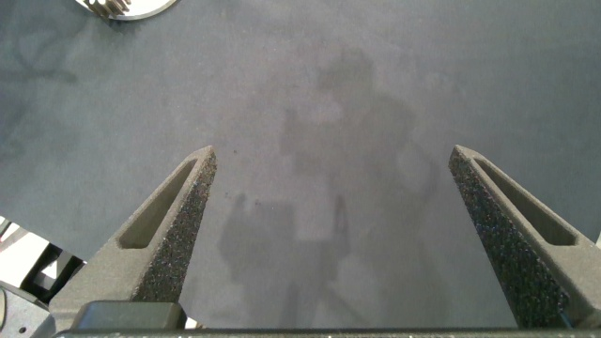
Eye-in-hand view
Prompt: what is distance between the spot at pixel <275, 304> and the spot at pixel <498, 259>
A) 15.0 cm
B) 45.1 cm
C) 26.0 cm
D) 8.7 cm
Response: C) 26.0 cm

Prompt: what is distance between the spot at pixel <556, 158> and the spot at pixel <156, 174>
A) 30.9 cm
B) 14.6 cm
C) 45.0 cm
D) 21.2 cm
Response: C) 45.0 cm

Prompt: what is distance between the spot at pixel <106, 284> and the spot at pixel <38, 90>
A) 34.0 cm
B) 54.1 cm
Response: A) 34.0 cm

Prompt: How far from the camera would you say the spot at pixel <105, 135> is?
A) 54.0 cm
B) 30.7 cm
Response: B) 30.7 cm

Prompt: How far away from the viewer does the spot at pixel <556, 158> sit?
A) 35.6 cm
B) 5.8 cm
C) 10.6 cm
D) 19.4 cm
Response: A) 35.6 cm

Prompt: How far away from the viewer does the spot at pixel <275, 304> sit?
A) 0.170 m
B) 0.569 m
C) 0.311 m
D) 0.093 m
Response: C) 0.311 m

